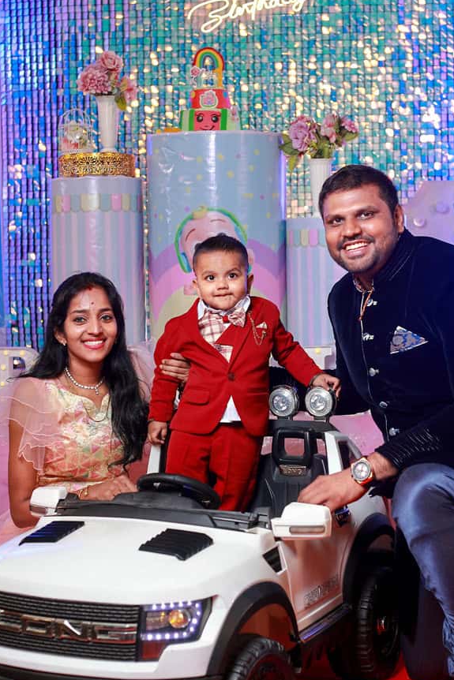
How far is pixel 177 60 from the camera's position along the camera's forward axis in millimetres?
8774

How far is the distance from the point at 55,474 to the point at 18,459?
0.12m

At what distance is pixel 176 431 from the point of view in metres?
3.42

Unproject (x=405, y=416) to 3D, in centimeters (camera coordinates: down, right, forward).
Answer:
(21, 48, 295)

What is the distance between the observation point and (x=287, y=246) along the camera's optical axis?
19.2 feet

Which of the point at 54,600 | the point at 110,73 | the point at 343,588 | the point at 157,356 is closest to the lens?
the point at 54,600

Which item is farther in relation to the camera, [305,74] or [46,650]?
[305,74]

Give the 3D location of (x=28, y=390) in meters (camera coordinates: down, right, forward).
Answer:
(0.15, -0.60, 3.34)

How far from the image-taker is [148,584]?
2270 mm

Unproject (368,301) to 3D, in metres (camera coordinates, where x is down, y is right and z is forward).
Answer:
(-0.11, 0.39, 3.02)

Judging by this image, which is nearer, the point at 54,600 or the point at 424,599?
the point at 54,600

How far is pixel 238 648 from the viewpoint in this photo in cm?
235

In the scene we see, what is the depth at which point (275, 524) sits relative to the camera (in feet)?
8.33

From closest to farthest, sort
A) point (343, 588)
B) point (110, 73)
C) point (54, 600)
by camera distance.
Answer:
point (54, 600)
point (343, 588)
point (110, 73)

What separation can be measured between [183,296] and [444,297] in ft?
9.47

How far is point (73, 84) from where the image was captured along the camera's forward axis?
888 cm

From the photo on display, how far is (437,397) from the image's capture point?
2.89m

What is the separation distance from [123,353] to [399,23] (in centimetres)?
602

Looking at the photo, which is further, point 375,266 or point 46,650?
point 375,266

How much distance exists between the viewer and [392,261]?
9.72ft

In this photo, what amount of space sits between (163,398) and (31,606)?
1.17 meters

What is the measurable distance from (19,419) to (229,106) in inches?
117

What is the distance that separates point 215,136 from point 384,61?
11.9 feet
